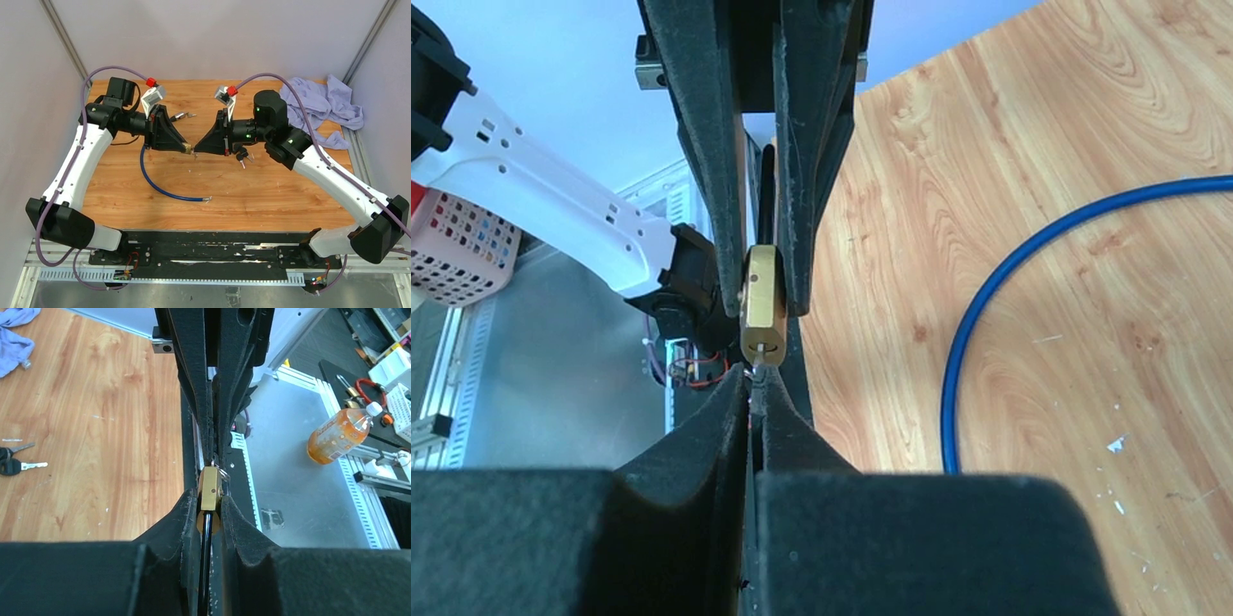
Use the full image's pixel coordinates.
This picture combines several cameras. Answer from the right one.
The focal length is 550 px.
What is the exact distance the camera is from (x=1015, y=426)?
1.444 ft

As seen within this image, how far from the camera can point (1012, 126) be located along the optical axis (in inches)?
22.49

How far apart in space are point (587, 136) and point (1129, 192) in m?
0.640

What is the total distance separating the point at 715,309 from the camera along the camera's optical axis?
536 millimetres

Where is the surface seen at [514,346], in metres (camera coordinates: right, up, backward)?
(-0.443, -0.056, -0.759)

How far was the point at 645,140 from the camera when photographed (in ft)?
2.451

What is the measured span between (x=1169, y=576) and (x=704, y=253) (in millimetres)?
418

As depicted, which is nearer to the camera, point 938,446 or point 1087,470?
point 1087,470

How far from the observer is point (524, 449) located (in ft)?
2.148

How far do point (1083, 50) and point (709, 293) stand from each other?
0.449 meters

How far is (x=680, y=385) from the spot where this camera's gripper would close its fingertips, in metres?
0.475

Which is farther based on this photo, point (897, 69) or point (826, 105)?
point (897, 69)

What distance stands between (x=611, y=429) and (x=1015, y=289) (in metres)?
0.447

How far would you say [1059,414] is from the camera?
0.431 metres

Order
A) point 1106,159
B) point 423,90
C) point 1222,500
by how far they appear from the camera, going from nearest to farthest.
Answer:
point 423,90 → point 1222,500 → point 1106,159

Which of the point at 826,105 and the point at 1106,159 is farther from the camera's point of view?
the point at 1106,159

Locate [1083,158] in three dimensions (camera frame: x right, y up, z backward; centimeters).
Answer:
(23.7, 13.7, -52.2)

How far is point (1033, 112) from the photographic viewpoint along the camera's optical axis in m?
0.569

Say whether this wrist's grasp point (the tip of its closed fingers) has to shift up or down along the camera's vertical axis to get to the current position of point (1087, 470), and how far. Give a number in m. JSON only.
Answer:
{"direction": "down", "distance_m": 0.097}

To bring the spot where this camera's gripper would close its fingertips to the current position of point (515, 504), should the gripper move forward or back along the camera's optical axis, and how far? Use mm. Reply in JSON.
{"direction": "back", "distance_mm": 117}

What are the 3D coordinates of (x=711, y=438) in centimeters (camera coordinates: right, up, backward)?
(-1.9, -2.2, -9.1)

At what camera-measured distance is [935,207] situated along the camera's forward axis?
1.855 feet

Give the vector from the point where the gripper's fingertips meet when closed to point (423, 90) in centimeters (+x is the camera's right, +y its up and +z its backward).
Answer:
(-22.7, 15.3, -16.8)

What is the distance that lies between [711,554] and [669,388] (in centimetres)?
56.6

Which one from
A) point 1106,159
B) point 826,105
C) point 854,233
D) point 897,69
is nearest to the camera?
point 826,105

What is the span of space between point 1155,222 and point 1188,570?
260 millimetres

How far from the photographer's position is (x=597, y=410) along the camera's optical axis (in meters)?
0.631
